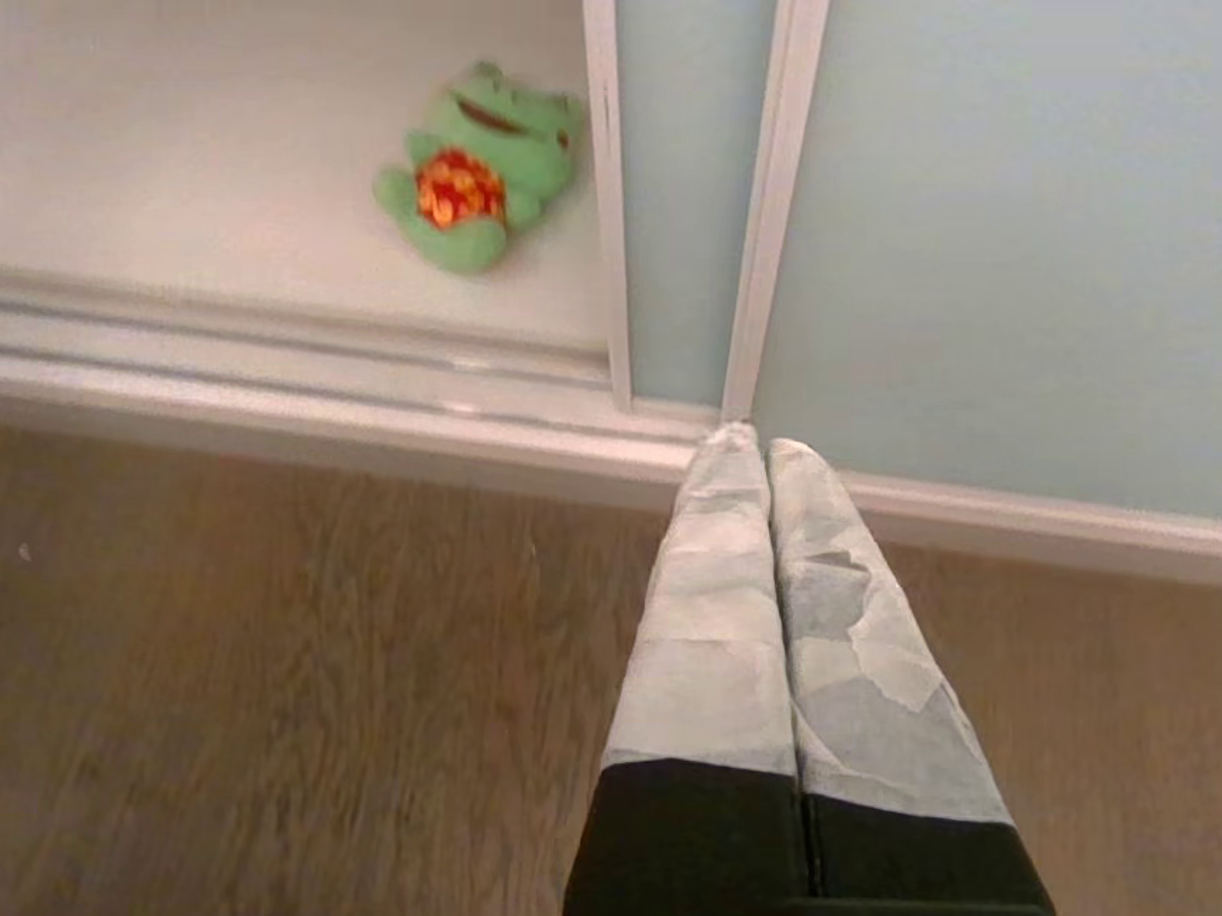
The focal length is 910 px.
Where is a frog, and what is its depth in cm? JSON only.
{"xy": [491, 146], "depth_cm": 71.1}
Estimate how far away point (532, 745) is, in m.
0.678
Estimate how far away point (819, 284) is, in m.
0.494
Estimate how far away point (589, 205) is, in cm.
76.9
